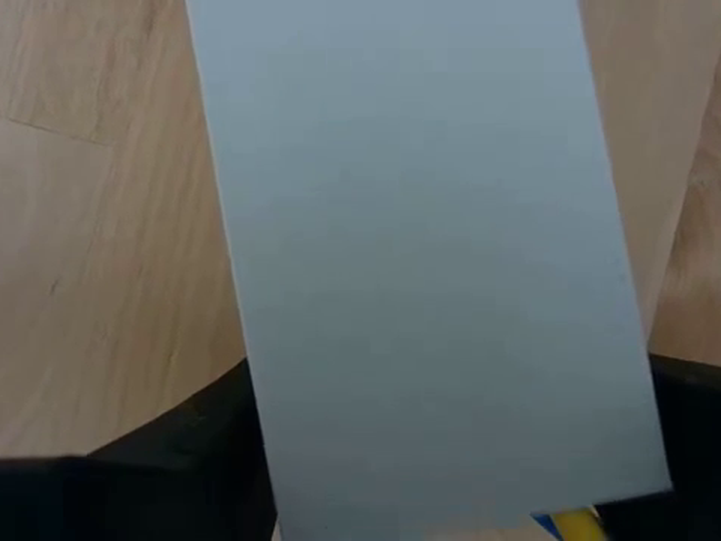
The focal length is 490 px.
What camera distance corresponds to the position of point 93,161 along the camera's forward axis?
0.112 meters

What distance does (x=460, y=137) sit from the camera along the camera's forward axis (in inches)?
2.95

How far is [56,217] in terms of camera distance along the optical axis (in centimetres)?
11.2

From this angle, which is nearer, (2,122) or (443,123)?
(443,123)

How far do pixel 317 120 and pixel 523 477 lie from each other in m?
0.064

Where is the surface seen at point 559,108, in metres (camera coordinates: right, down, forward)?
(0.031, -0.025, 0.075)

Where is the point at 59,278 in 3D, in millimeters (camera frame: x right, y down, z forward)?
(-68, 2, 112)

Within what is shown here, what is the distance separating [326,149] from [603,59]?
0.251ft

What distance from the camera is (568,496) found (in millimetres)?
74

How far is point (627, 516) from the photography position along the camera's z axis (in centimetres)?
7.8

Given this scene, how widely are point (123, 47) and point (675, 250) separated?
135mm

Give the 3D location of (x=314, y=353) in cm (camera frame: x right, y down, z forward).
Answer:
(-0.7, 1.3, 7.5)

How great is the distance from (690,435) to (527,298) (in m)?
0.031

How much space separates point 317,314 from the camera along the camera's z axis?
0.246 ft

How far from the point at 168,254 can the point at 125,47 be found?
0.159ft

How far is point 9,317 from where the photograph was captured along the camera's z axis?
112 millimetres

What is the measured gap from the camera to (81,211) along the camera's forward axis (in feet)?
0.367

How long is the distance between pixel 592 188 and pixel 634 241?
0.044 meters

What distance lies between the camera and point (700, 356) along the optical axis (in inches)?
4.28

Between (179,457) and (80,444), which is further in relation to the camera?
(80,444)
